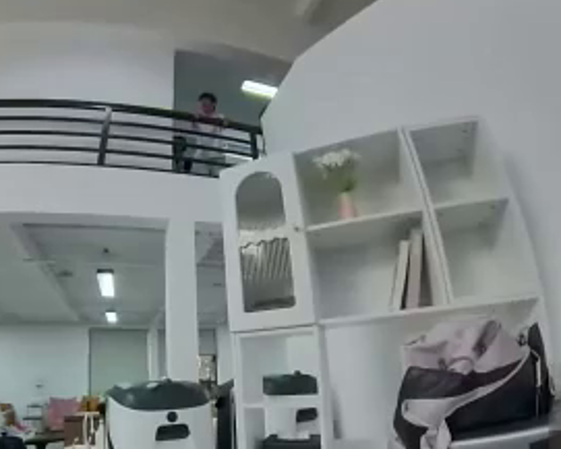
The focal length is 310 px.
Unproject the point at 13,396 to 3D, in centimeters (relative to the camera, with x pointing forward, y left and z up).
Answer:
(394.7, 508.9, -306.4)

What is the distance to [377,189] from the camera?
135.9cm

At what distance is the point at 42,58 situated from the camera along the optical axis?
289.0 cm

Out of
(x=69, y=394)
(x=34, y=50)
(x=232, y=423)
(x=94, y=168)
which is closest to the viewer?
(x=232, y=423)

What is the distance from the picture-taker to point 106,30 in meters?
3.346

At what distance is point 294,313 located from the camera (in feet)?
3.261

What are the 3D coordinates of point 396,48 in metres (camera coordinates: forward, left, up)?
(1.756, -0.662, 0.997)

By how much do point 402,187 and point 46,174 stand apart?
2.511 m

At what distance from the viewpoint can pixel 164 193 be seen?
2574 mm

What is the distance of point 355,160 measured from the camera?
1.182 meters

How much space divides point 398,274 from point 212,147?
2.644m

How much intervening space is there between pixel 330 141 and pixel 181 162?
219.7 cm

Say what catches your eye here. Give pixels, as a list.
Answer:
- umbrella (481, 398)

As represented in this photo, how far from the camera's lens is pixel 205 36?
380.7 centimetres

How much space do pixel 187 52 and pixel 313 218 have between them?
12.140 feet

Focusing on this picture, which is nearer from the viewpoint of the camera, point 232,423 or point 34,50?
point 232,423

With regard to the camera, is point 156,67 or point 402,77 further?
point 156,67

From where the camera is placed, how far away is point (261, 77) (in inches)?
177.12
